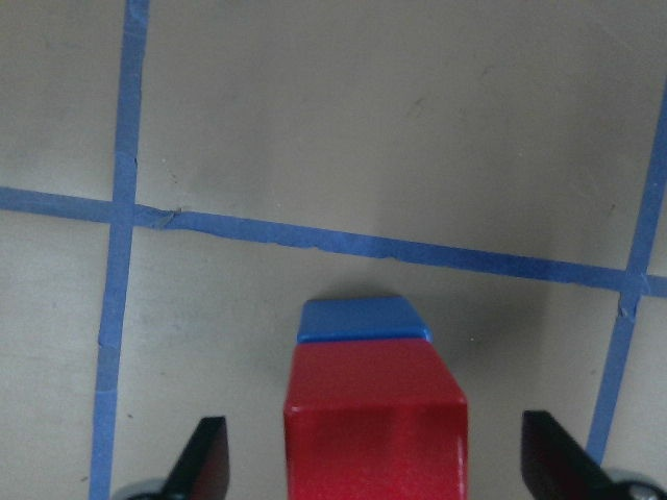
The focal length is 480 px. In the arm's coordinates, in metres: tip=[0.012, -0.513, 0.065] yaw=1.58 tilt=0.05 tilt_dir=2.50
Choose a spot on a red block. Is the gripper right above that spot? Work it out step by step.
Red block: at (376, 408)
Where the gripper would land: (371, 424)
Gap right in the image ≈ -0.002 m
Gap up in the image ≈ 0.018 m
Image right, in the arm's axes = (cos(yaw), sin(yaw)) = (cos(1.58), sin(1.58)) = (-0.009, 1.000)
Image up, in the arm's axes = (-sin(yaw), cos(yaw)) = (-1.000, -0.009)
Move = gap right · image right + gap up · image up = -0.002 · (-0.009, 1.000) + 0.018 · (-1.000, -0.009) = (-0.018, -0.002) m
New position = tip + move = (0.012, -0.513) + (-0.018, -0.002) = (-0.006, -0.515) m
Length of the move = √((-0.018)² + (-0.002)²) = 0.018 m
Lined up (within 0.02 m)? 0.018 < 0.02, so yes
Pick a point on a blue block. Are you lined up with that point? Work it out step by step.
Blue block: at (378, 318)
Where the gripper would land: (371, 424)
Gap right in the image ≈ 0.006 m
Gap up in the image ≈ 0.029 m
Image right, in the arm's axes = (cos(yaw), sin(yaw)) = (cos(1.58), sin(1.58)) = (-0.009, 1.000)
Image up, in the arm's axes = (-sin(yaw), cos(yaw)) = (-1.000, -0.009)
Move = gap right · image right + gap up · image up = 0.006 · (-0.009, 1.000) + 0.029 · (-1.000, -0.009) = (-0.029, 0.006) m
New position = tip + move = (0.012, -0.513) + (-0.029, 0.006) = (-0.017, -0.507) m
Length of the move = √((-0.029)² + 0.006²) = 0.030 m
Lined up (within 0.02 m)? 0.030 ≥ 0.02, so no
